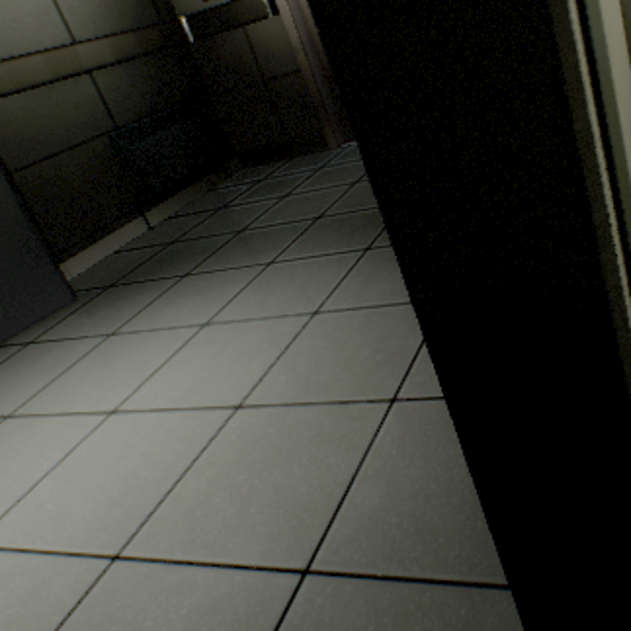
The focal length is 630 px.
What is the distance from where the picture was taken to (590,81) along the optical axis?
50cm

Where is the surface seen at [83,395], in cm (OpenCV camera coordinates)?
(-77, 25, 241)

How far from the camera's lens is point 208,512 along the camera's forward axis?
1571mm

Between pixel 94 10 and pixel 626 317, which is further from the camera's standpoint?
pixel 94 10

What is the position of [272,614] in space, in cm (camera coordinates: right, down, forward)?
(-6, 53, 124)

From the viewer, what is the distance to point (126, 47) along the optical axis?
423 cm

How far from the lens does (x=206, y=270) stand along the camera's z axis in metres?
3.16

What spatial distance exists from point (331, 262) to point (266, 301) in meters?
0.32

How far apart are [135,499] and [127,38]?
137 inches

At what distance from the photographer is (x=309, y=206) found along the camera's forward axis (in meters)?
3.54

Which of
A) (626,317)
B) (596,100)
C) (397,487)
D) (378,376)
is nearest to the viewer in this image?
(596,100)

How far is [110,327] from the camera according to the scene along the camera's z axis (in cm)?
293

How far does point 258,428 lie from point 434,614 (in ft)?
2.64

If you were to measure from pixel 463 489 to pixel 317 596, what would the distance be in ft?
1.11

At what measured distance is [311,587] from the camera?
1254 millimetres

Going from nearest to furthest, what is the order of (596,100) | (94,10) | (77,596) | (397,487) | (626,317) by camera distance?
(596,100) < (626,317) < (397,487) < (77,596) < (94,10)

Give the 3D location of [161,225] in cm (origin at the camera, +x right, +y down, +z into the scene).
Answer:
(-96, -62, 434)

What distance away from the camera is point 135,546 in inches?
62.1

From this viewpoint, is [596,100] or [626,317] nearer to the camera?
[596,100]

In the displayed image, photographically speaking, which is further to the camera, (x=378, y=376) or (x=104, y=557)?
(x=378, y=376)

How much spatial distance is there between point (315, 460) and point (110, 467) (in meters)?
0.65

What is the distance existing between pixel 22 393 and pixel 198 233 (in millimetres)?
1486

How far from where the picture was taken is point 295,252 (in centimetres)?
293
